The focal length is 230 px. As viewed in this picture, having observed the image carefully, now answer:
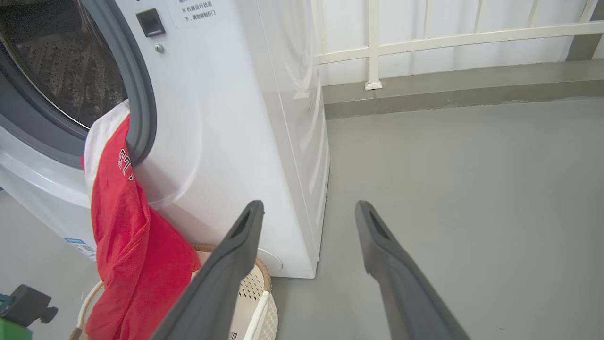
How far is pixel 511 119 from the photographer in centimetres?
75.2

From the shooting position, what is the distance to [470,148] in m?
0.688

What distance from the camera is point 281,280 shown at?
50.1 cm

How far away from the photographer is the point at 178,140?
0.274 metres

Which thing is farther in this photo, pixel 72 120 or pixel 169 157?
pixel 72 120

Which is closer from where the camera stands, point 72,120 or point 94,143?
point 94,143

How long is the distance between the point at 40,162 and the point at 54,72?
0.793 feet

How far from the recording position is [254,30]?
0.213 meters

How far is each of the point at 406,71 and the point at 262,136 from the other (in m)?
0.998

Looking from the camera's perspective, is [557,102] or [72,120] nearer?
[72,120]

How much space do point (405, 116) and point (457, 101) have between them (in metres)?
0.189

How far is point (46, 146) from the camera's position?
1.122 ft

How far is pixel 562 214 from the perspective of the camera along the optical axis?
0.455 meters

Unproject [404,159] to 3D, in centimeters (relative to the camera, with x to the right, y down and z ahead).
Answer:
(31.1, -9.1, 72.2)

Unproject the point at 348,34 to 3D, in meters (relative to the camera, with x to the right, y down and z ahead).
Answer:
(0.175, -0.608, 0.910)

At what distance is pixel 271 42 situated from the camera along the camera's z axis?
0.831ft

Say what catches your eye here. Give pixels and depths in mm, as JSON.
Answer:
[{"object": "washing machine", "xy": [226, 117], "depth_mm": 247}, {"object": "grey gasket", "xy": [141, 104], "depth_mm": 259}, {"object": "white railing", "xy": [425, 41], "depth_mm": 876}, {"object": "low kerb", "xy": [448, 89], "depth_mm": 862}]

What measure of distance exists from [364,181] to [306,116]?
0.336m
